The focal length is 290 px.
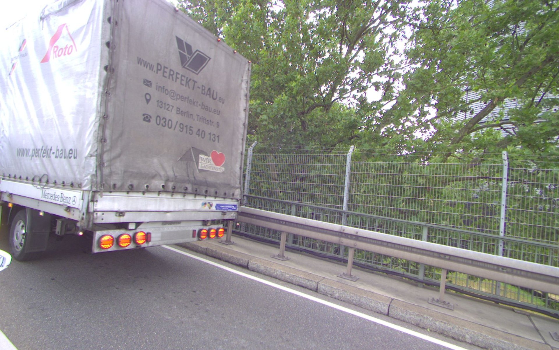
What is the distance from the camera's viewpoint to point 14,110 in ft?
12.5

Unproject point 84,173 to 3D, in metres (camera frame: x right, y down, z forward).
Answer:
(-1.88, -0.09, 2.75)

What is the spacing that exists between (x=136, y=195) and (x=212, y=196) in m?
1.12

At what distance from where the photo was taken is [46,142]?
3252 millimetres

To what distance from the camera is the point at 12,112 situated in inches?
151

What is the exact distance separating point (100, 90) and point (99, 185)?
2.84 feet

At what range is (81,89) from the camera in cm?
286

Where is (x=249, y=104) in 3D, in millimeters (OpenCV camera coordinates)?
(-509, -1206, 4597)

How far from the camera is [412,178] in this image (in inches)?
240

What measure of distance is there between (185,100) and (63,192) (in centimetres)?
166

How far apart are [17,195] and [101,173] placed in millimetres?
1801

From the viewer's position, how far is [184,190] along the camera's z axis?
3552mm

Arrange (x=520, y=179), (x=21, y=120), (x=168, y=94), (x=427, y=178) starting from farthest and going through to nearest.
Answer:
(x=520, y=179) → (x=427, y=178) → (x=21, y=120) → (x=168, y=94)

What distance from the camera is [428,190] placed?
586 cm

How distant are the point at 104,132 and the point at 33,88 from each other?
1763mm

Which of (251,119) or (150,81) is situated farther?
(251,119)

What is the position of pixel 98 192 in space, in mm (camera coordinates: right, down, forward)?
(-1681, 82, 2652)

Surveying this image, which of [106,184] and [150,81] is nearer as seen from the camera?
[106,184]

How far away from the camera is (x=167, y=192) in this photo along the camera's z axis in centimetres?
331

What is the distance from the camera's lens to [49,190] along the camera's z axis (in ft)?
10.2

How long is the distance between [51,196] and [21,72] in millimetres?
1871

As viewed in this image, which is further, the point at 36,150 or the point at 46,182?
the point at 36,150

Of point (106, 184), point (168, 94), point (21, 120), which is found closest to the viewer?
point (106, 184)
